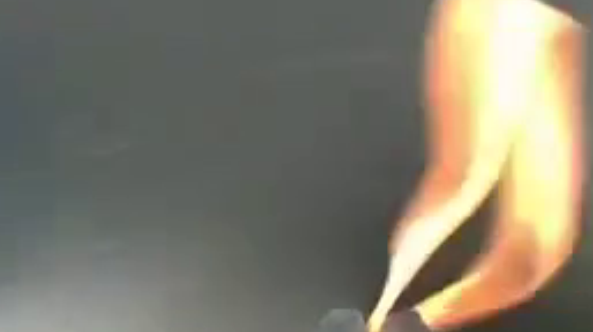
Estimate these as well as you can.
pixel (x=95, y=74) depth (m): 0.168
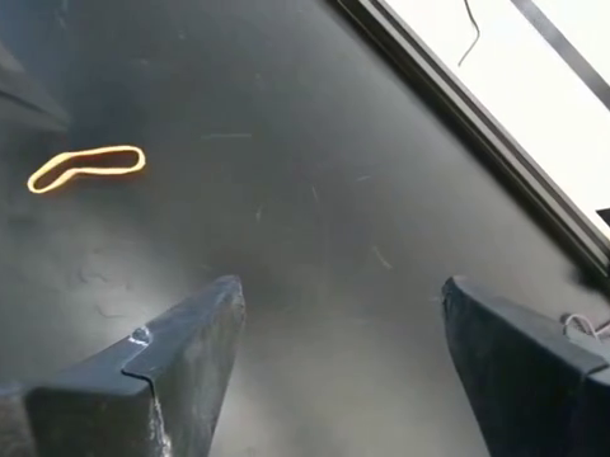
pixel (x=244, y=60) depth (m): 0.333
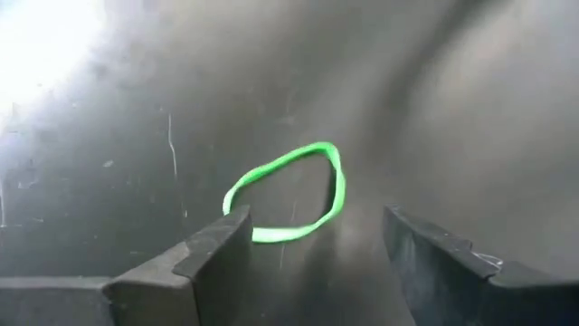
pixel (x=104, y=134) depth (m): 0.156
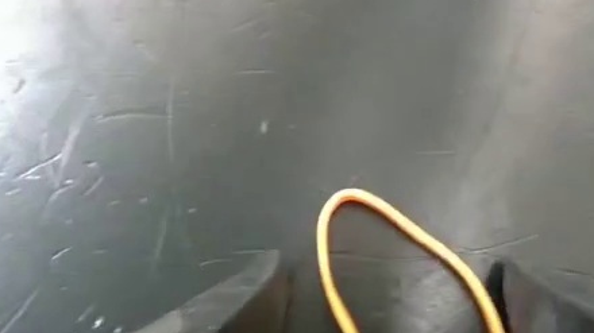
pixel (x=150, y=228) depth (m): 0.099
